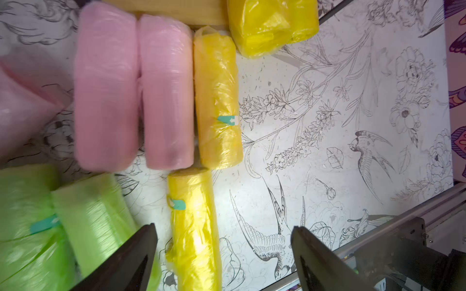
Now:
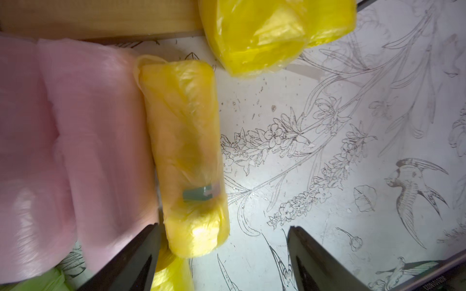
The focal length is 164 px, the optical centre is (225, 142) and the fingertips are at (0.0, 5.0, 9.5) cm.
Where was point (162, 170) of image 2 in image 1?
[203, 105]
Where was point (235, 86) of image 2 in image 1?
[244, 65]
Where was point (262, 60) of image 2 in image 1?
[263, 47]
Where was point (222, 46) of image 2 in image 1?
[243, 31]
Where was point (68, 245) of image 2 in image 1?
[133, 158]
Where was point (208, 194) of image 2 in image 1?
[232, 121]
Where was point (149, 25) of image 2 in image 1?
[196, 18]
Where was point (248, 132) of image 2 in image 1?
[252, 98]
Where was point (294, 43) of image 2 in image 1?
[284, 33]
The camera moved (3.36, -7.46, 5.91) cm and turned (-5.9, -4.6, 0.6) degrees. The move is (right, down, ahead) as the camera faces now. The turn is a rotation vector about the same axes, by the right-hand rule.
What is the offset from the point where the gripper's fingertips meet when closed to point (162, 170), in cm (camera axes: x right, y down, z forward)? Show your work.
Same point in image 1: (203, 105)
Lens distortion: small
Corrected for the turn = (203, 105) rotated by (5.9, 4.6, -0.6) degrees = (215, 87)
Disparity in y = 87 - 170 = -83 px
Pixels from centre = 87 - 142 = -55 px
Depth = (focal length * move down - pixels from centre * move ahead) / disparity = (164 * (-7.46) - (-55) * 5.91) / (-83) = (-1223.44 - (-325.05)) / (-83) = -898.39 / (-83) = 10.8 cm
Right of the camera: about -4.1 cm
Down from the camera: about 1.7 cm
From the fingertips = (right, down, depth) - fingertips = (-4.1, 1.7, 10.8) - (0.0, 5.0, 9.5) = (-4.1, -3.3, 1.3) cm
Would closing now pinch that exact spot? no
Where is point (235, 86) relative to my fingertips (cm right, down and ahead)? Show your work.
Same point in image 1: (244, 65)
Lens distortion: small, but non-square pixels can throw off triangulation
Depth by eye: about 15.8 cm
Right of the camera: about 0.9 cm
Down from the camera: about -5.1 cm
From the fingertips = (right, down, depth) - fingertips = (0.9, -5.1, 15.8) - (0.0, 5.0, 9.5) = (0.9, -10.1, 6.3) cm
Would closing now pinch that exact spot? no
